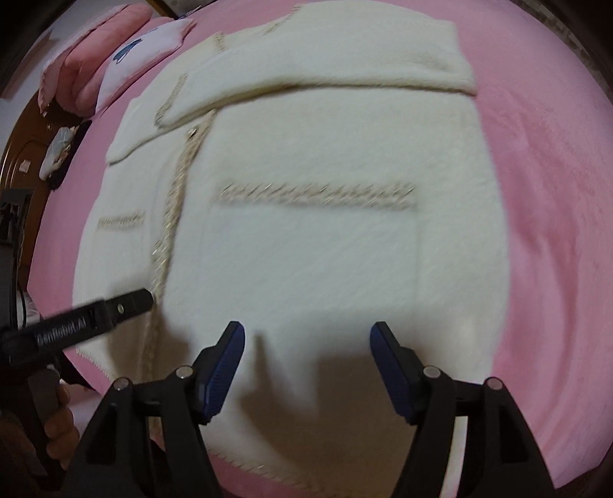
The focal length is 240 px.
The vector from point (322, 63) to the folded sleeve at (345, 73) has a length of 0.030 metres.
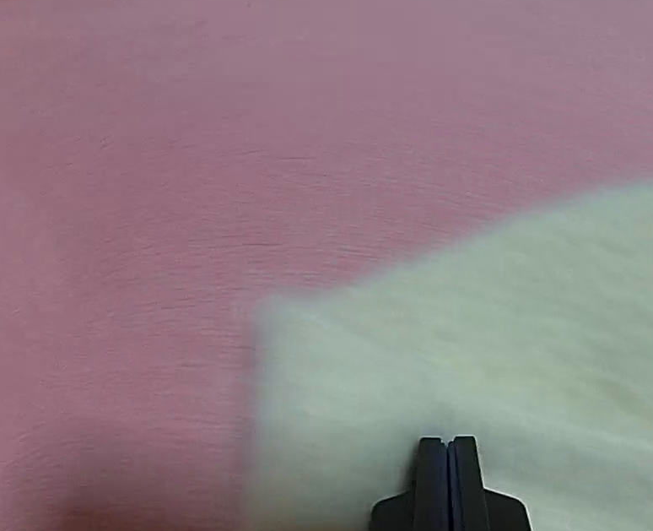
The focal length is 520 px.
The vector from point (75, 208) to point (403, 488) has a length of 0.120 metres.
